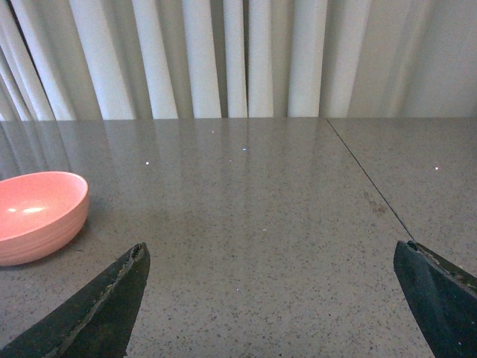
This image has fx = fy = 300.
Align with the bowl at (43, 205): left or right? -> For the bowl at (43, 205), it's left.
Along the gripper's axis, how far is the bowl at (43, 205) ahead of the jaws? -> The bowl at (43, 205): 24.2 cm.
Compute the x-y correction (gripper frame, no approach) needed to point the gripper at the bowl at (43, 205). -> Move 26.5 cm left and 14.9 cm down.
